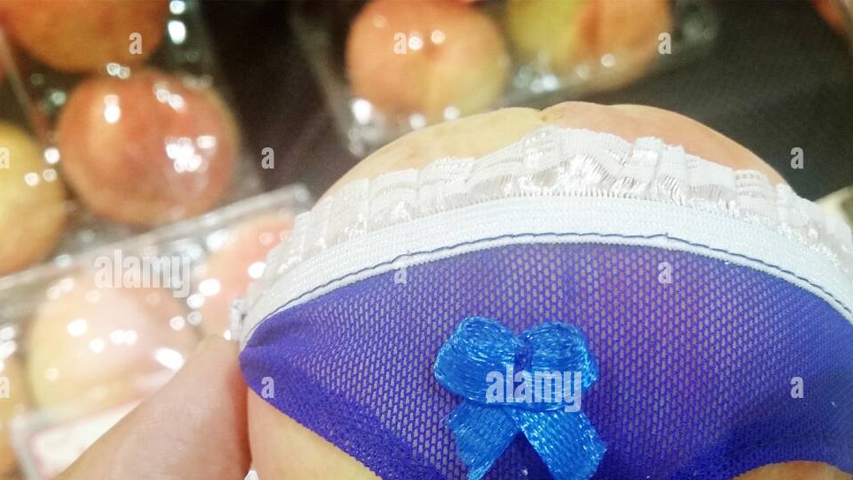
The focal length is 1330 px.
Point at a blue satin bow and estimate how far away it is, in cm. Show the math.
Location: (521, 397)
Edges: (454, 331), (594, 470)
Apparent span = sqrt((594 - 454)^2 + (470 - 331)^2) = 197 px
True span: about 2.6 cm
Depth = focal length * true span / apparent span = 1330 * 2.6 / 197 = 17.6 cm
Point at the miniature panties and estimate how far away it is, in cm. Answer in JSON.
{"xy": [566, 352], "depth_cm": 17.6}
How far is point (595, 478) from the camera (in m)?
0.179
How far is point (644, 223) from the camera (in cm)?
18.3
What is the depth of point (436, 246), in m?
0.185
